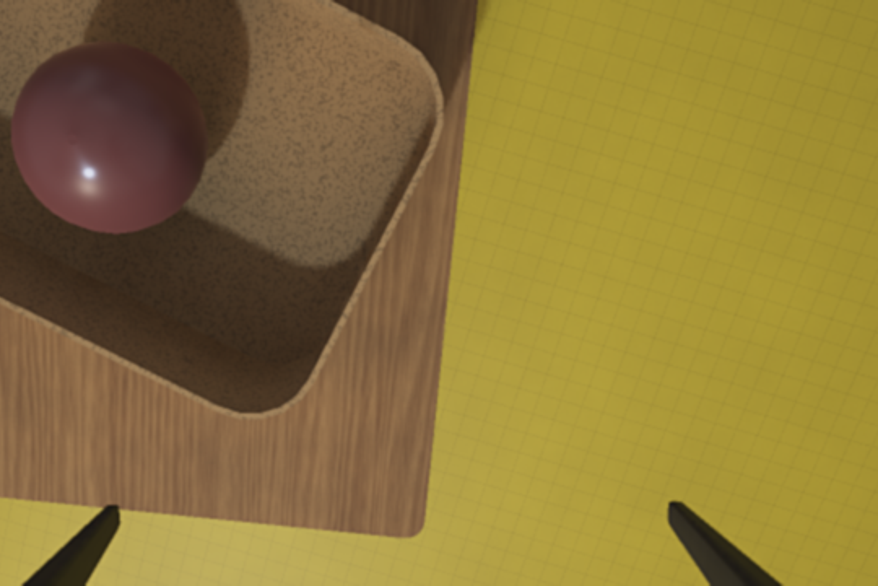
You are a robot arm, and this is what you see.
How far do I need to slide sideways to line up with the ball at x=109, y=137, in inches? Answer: left: 3.4
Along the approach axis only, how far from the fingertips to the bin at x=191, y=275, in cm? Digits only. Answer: 18.0
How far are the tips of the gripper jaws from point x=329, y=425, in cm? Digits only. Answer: 19.0
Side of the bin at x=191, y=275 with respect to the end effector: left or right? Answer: left
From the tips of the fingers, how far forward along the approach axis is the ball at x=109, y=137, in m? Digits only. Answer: 0.115
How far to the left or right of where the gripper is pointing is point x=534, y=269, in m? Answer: right: 0.062
